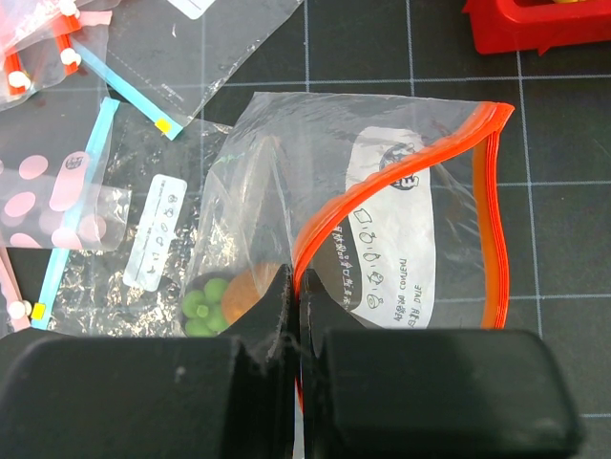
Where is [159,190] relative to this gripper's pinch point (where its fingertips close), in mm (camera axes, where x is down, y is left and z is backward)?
(-57, 136, -207)

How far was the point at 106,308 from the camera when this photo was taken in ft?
1.134

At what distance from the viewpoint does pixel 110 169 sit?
356mm

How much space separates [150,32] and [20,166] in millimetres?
179

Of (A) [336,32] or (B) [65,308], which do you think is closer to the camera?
(B) [65,308]

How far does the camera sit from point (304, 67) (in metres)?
0.370

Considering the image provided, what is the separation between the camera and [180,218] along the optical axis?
1.163ft

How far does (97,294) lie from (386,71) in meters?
0.350

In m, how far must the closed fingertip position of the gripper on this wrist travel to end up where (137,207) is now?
0.261

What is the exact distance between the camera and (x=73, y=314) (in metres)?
0.345

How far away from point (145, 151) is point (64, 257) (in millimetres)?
124

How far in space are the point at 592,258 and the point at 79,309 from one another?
0.485 m

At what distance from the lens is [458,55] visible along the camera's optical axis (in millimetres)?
371

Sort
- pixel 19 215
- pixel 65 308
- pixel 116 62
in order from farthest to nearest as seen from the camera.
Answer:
pixel 116 62 > pixel 65 308 > pixel 19 215

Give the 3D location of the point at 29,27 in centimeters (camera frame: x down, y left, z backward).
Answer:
(-19.2, 26.1, -34.9)

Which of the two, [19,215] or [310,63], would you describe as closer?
[19,215]

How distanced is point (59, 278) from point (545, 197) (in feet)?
1.533

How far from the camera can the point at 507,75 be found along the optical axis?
0.370 metres

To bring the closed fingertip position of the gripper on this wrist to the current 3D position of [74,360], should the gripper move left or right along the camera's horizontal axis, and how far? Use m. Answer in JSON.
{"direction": "left", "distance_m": 0.017}

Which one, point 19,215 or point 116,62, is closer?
point 19,215

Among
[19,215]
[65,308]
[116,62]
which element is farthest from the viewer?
[116,62]

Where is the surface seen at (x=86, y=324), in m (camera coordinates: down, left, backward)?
(0.086, 0.204, -0.344)

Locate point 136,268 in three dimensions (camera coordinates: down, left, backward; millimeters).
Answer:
(34, 159, -349)

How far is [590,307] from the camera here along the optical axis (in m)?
0.348

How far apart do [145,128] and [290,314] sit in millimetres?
323

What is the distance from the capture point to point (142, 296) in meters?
0.347

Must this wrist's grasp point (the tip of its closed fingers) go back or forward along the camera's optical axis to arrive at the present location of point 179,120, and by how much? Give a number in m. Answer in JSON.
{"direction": "forward", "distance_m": 0.212}
